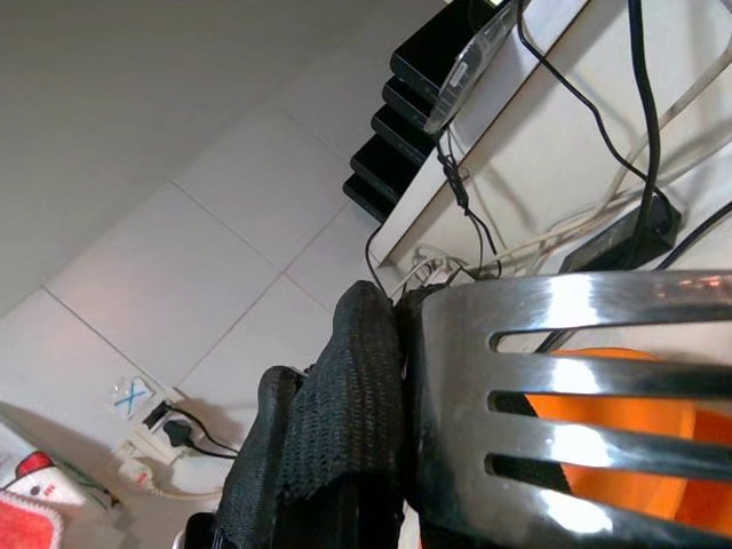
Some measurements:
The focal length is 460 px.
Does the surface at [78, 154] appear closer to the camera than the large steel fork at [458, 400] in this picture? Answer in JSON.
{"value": false}
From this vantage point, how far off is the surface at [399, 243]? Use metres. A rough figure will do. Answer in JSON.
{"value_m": 0.83}
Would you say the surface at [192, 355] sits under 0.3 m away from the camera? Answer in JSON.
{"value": false}
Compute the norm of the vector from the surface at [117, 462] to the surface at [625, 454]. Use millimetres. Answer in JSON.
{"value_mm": 839}
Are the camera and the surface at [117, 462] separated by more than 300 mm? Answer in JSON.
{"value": true}
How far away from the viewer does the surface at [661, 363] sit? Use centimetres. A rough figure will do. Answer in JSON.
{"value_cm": 7}
